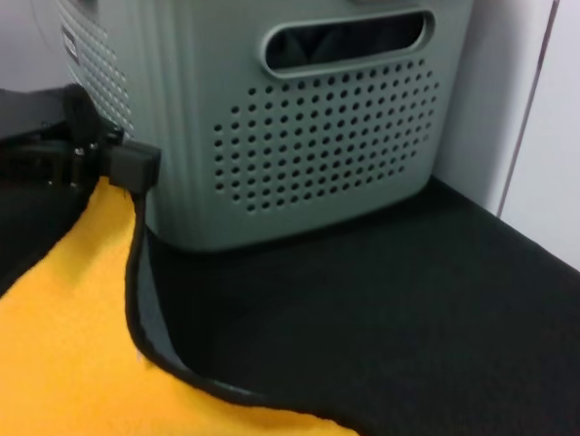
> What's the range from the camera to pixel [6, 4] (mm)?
Maybe 598 mm.
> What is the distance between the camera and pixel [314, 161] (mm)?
The depth is 380 mm.
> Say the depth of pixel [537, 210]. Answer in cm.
Depth: 41 cm.
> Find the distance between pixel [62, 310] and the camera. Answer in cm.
That's 29 cm.
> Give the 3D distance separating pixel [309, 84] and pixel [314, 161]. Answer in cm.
Close to 5 cm.
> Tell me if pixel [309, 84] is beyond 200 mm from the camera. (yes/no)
Yes
